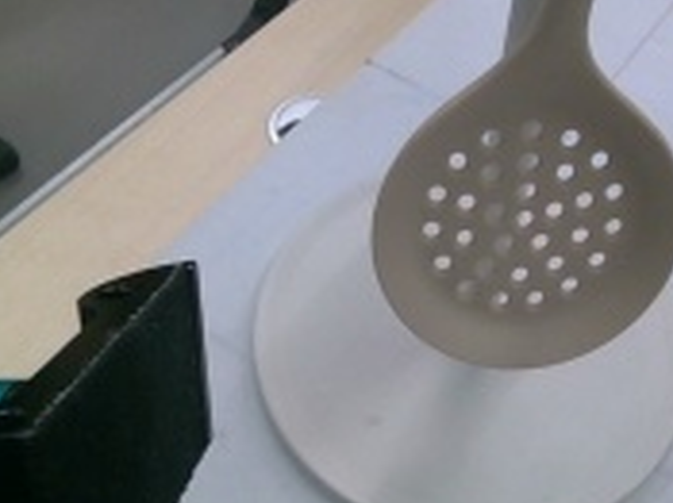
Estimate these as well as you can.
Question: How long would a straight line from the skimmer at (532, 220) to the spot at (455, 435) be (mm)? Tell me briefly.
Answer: ~123 millimeters

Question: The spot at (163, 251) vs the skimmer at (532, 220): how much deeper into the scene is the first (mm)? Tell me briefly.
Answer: Estimated 157 millimeters.

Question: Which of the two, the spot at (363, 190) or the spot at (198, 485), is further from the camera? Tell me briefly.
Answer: My answer is the spot at (363, 190).

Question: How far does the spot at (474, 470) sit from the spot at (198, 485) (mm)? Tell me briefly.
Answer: 119 millimeters

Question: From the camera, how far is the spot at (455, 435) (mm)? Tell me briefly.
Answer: Looks like 361 millimeters.

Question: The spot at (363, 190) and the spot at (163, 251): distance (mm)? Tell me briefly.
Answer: Best guess: 106 millimeters.

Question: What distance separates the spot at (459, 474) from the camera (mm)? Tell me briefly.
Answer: I'd estimate 351 millimeters.

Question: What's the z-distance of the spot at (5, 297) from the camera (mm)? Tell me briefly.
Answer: I'd say 433 millimeters.

